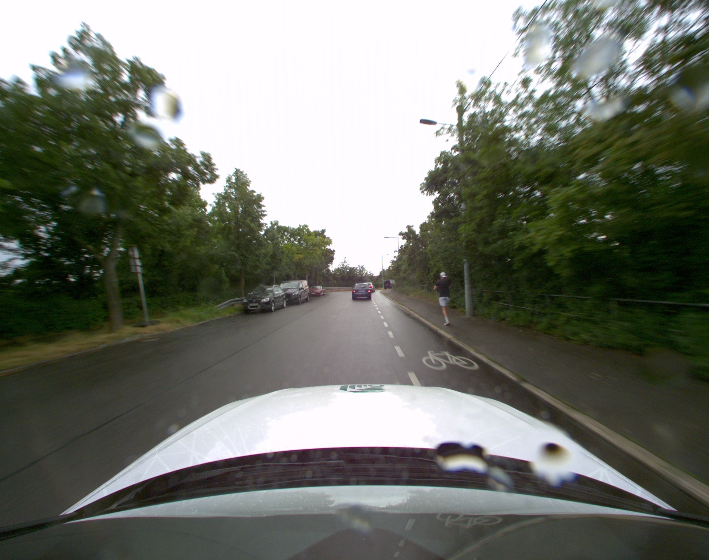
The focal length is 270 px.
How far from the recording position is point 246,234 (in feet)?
55.4

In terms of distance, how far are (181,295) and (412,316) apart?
14.7 meters

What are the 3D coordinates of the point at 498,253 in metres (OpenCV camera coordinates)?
(4.29, -0.77, 8.04)

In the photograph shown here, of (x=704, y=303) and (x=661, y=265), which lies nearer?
(x=704, y=303)

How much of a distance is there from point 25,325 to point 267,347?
30.2 feet

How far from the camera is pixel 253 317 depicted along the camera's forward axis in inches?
535

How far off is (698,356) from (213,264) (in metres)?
19.4

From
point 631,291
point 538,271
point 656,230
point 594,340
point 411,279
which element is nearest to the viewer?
point 656,230

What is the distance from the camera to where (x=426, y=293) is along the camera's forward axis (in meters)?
21.1

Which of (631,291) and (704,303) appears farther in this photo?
(631,291)

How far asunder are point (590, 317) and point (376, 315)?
7870mm

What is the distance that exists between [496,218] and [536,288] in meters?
2.64

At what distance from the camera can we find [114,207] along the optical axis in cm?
771

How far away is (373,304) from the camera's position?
19.2 meters

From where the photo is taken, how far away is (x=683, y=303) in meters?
4.15

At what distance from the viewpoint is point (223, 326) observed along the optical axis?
1091cm

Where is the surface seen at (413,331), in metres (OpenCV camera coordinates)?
(1.83, 1.60, 8.46)

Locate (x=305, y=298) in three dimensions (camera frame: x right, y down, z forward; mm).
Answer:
(-4140, 1508, 23077)

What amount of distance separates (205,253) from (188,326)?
942 cm

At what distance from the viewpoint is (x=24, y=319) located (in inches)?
362

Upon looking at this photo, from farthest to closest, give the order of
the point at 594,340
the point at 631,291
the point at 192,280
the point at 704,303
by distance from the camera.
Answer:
1. the point at 192,280
2. the point at 594,340
3. the point at 631,291
4. the point at 704,303

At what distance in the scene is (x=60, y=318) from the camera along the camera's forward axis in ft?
33.7
